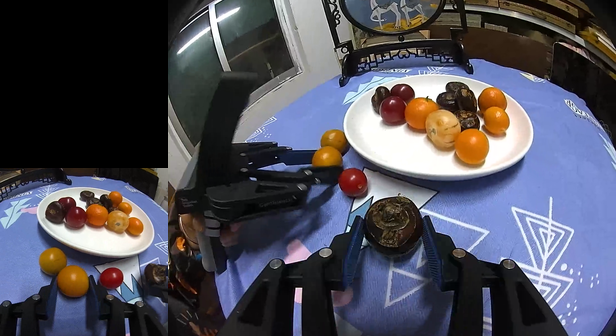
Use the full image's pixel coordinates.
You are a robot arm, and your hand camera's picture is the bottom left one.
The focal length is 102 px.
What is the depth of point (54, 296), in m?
0.101
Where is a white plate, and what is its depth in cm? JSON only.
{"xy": [99, 243], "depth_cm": 16.6}
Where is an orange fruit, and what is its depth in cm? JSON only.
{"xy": [72, 280], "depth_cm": 10.2}
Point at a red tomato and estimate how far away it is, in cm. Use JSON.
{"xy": [111, 278], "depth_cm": 11.5}
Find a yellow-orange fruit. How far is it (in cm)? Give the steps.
Position in the image: (52, 260)
Endpoints: (42, 270), (62, 251)
Size in the image = sqrt((62 - 42)^2 + (270 - 251)^2) = 28 px
Actual size: about 3.5 cm
Depth = focal length * actual size / size in the image = 102 * 3.5 / 28 = 12.8 cm
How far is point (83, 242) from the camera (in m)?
0.166
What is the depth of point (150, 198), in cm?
37.2
